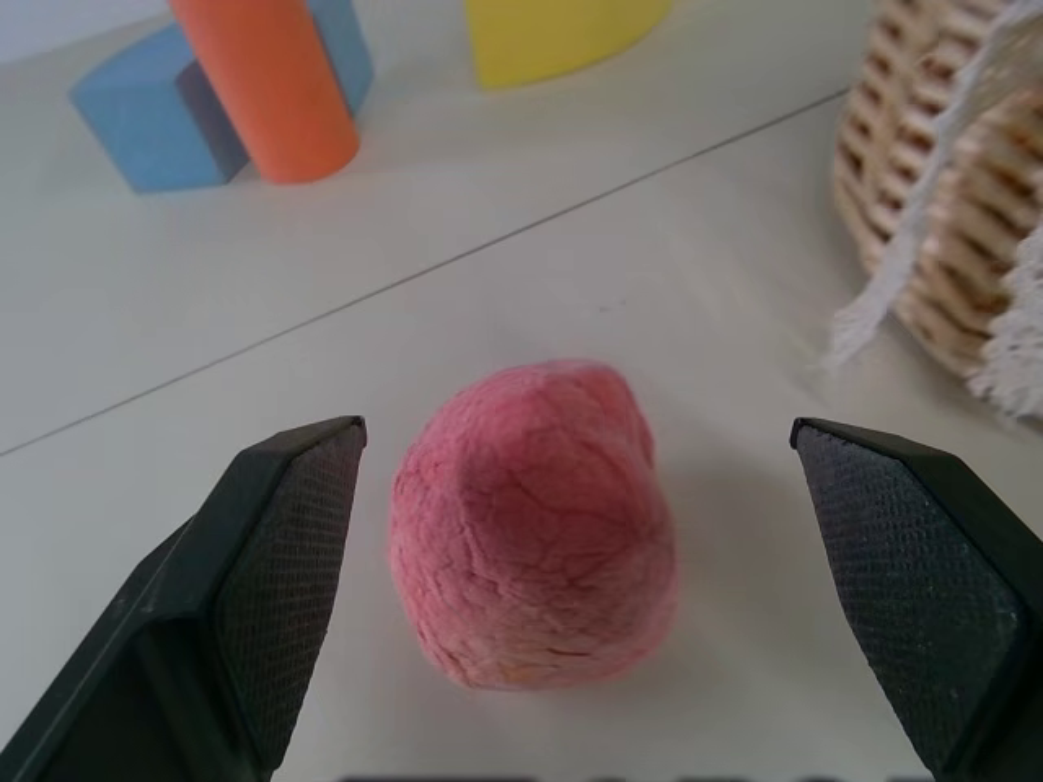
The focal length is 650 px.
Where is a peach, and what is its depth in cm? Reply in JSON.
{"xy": [532, 530], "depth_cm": 11.1}
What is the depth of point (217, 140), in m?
0.312
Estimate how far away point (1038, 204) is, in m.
0.147
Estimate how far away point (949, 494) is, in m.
0.070
